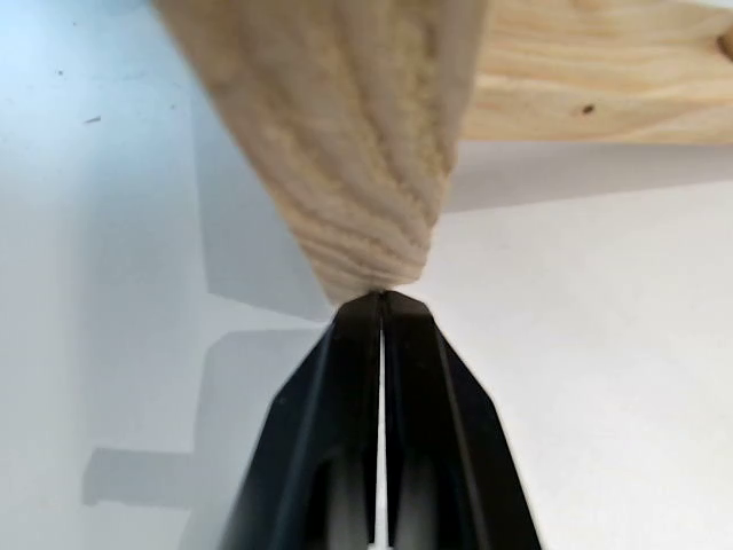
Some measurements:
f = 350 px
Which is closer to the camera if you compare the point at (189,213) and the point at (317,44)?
The point at (317,44).
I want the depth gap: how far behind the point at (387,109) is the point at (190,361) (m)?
Roughly 0.057 m.
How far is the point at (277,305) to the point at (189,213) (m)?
Roughly 0.064 m.
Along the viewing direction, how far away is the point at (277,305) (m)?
Roughly 0.128 m.
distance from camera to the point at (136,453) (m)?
Roughly 0.110 m.
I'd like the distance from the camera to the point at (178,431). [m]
Roughly 0.112 m.
